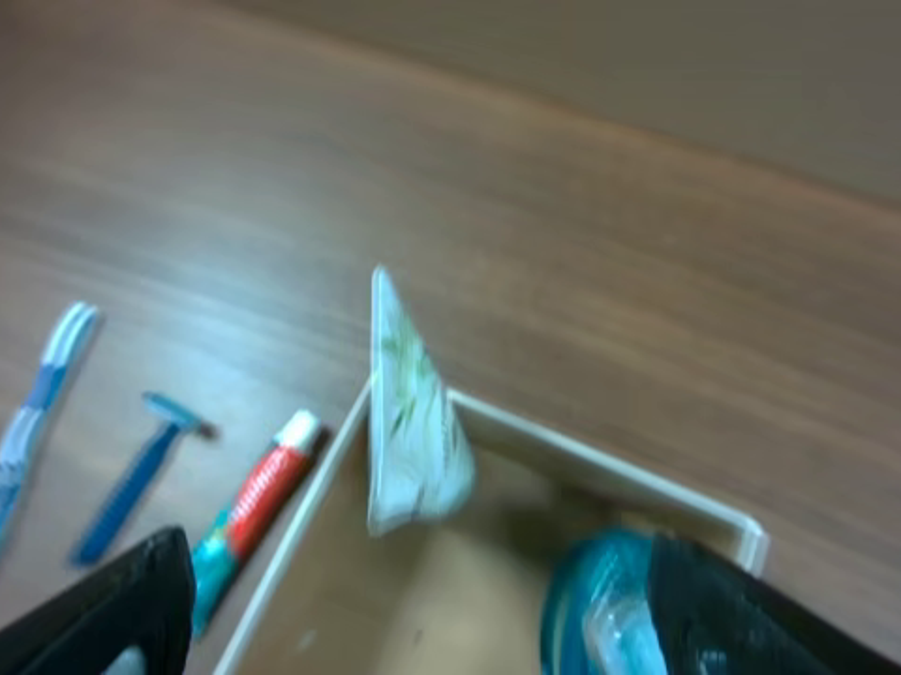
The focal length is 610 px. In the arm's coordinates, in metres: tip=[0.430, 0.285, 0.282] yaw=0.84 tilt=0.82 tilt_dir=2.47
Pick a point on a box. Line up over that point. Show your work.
Box: pixel (406, 602)
Where the gripper would land: (465, 576)
Error right in the image ≈ -0.034 m
Error up in the image ≈ -0.014 m
Image right, in the arm's axes = (cos(yaw), sin(yaw)) = (cos(0.84), sin(0.84)) = (0.667, 0.745)
Image up, in the arm's axes = (-sin(yaw), cos(yaw)) = (-0.745, 0.667)
Move = error right × image right + error up × image up = -0.034 × (0.667, 0.745) + (-0.014) × (-0.745, 0.667) = (-0.012, -0.035) m
Target = tip + move = (0.430, 0.285) + (-0.012, -0.035) = (0.418, 0.250) m
Distance to move = √((-0.012)² + (-0.035)²) = 0.037 m
Already lined up (within 0.02 m)? 0.037 ≥ 0.02, so no
